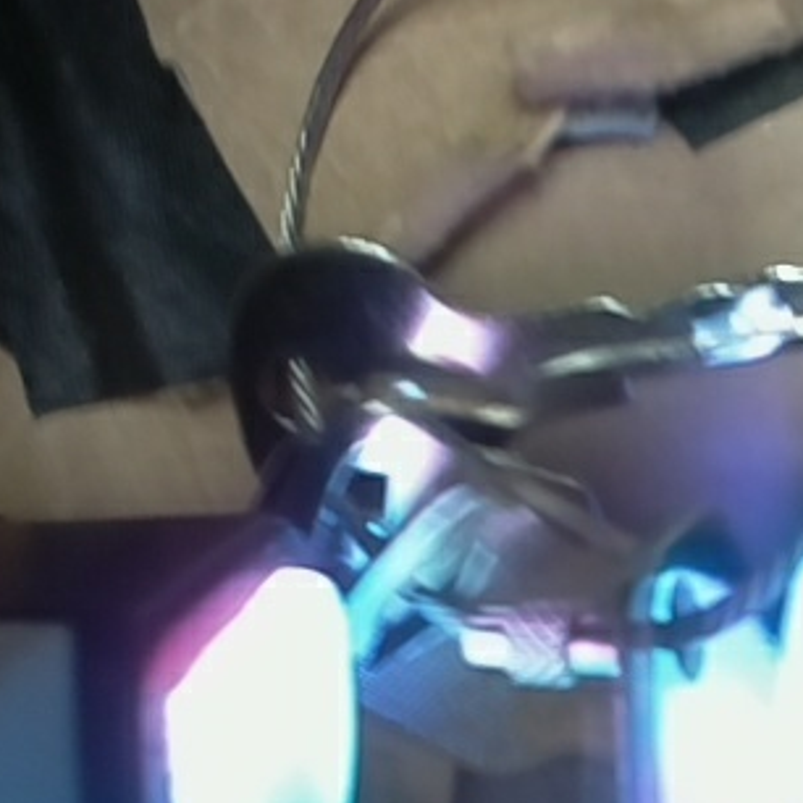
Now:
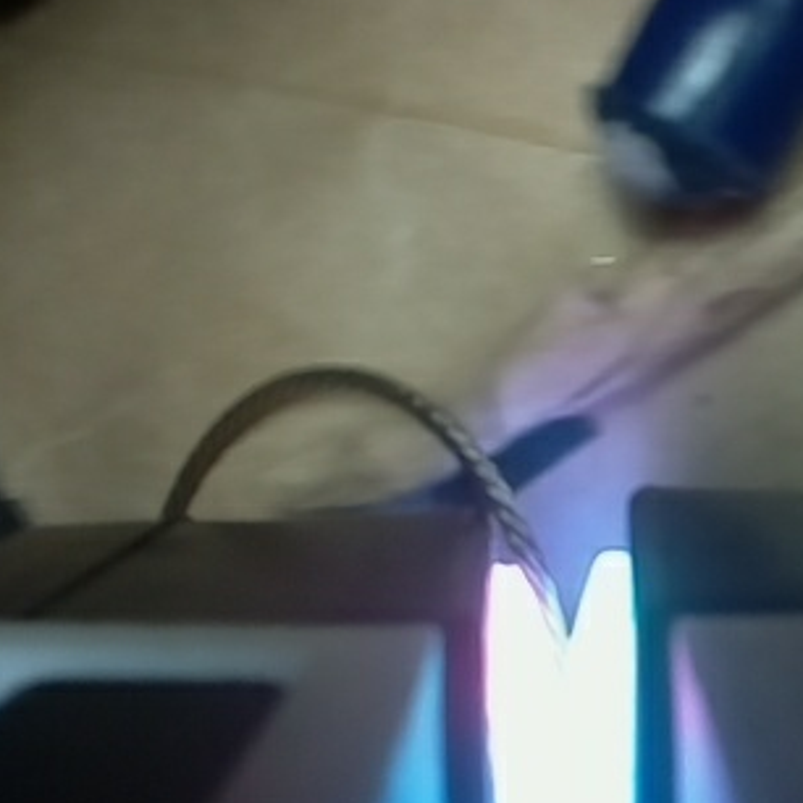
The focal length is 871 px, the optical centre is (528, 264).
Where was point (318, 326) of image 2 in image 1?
out of view
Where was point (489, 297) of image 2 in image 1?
out of view
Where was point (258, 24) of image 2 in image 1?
out of view
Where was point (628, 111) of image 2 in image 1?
out of view
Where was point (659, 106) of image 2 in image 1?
out of view
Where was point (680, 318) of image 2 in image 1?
out of view
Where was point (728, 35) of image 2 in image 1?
out of view
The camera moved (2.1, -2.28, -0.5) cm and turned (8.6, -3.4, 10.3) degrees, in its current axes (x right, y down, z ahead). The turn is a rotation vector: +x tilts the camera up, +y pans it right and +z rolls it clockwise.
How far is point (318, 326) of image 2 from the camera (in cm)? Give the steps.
Same point in image 1: out of view, so can't triangulate
Estimated depth ≈ 7.2 cm
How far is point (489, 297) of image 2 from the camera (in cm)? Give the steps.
Same point in image 1: out of view, so can't triangulate
Estimated depth ≈ 6.9 cm
